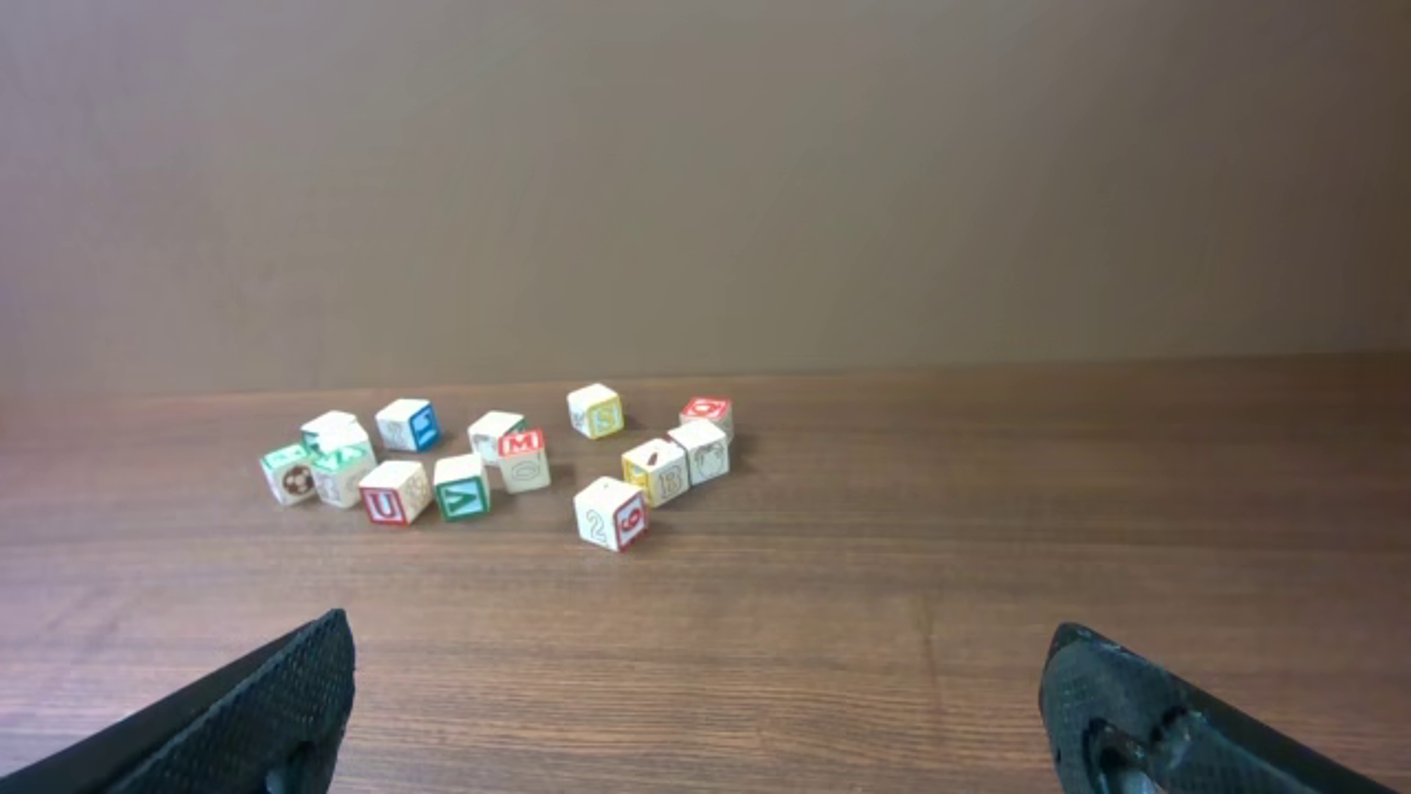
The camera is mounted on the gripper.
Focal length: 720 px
Quick check: width of the cream cube near x=609, y=503?
[a] 46 mm
[b] 85 mm
[c] 13 mm
[d] 25 mm
Answer: [a] 46 mm
